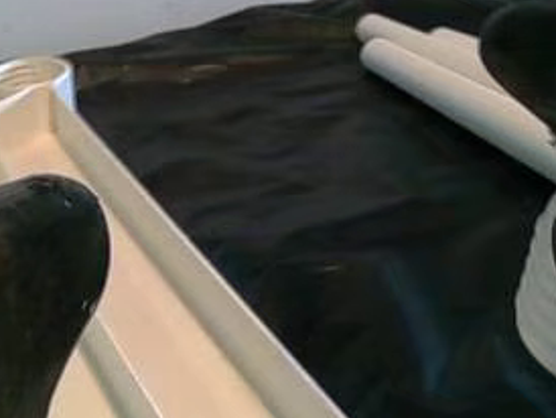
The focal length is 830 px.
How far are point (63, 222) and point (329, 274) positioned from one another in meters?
0.306

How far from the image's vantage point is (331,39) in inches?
26.14

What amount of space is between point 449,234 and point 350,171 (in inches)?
3.33

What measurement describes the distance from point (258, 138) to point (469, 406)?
0.253 meters

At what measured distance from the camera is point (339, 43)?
0.659 m

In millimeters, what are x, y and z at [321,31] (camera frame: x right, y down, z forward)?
(37, -148, 681)

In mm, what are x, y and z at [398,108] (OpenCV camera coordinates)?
(80, -67, 547)

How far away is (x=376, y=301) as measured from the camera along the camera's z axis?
374 mm

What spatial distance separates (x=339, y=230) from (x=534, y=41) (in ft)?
0.882

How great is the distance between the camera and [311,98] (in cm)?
57.2

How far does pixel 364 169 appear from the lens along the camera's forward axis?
1.573 feet

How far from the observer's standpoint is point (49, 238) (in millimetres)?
88

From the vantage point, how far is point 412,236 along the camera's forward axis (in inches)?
16.41

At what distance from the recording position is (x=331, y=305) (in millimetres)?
374

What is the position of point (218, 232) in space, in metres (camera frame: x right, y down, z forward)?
(-0.031, 0.011, 0.428)

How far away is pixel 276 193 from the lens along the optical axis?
461mm

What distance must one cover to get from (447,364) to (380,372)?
27 millimetres
